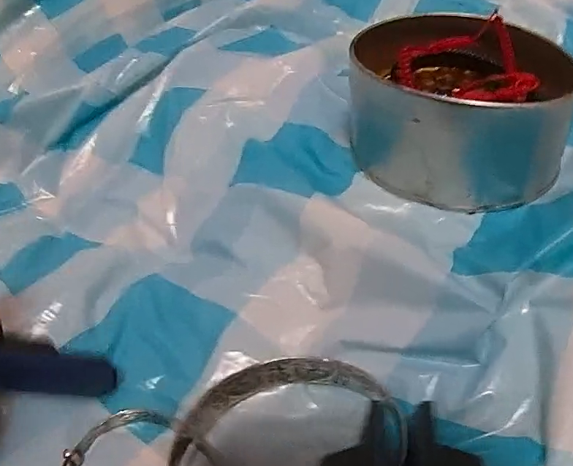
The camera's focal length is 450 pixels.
Operator: What's the z-distance of the round metal tin located at (465, 124) from the camera?
[A] 7.6 centimeters
[B] 13.9 centimeters
Robot: B
Operator: Need depth of the spot at pixel (400, 234) from the camera.
[A] 26.4 centimeters
[B] 15.7 centimeters
Robot: B
Operator: Does the spot at pixel (302, 305) lie beyond 8 centimeters of the camera?
[A] Yes
[B] No
Robot: A
Operator: How far into the scene is the spot at pixel (327, 260), counting from the camera?
[A] 28.3 centimeters
[B] 8.6 centimeters
[C] 15.6 centimeters
[D] 4.8 centimeters
Robot: C
